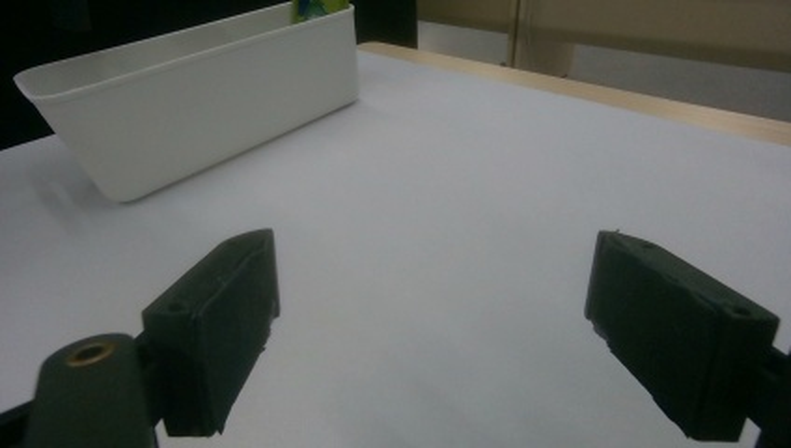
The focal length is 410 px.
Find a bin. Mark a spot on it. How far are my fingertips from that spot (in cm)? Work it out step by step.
Where the fingertips would meet: at (427, 247), depth ≈ 11.2 cm
Bin: at (185, 103), depth ≈ 32.1 cm
Forward = object depth - fingertip depth = 32.1 - 11.2 = 20.9 cm
Right of the fingertips ≈ -17.5 cm
Down from the fingertips ≈ -10.2 cm
Distance = sqrt(forward^2 + right^2 + down^2) = sqrt(20.9^2 + (-17.5)^2 + (-10.2)^2) = 29.1 cm
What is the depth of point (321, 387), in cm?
19.3
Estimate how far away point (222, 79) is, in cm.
33.4
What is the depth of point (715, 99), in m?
1.78
